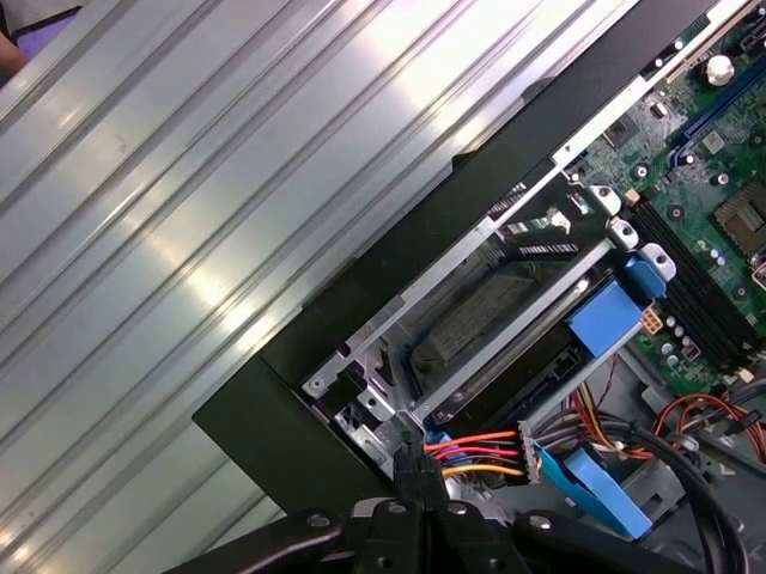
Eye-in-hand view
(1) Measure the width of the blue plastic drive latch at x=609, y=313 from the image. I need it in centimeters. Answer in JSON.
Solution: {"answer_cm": 2.7}
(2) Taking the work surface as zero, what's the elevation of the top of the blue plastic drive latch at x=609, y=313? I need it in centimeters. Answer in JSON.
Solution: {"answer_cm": 16.3}
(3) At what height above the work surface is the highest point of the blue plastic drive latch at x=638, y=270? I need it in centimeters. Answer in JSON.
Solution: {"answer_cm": 17.0}
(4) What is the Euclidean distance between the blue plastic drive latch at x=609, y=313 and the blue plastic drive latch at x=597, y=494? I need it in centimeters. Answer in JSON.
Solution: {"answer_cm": 7.3}
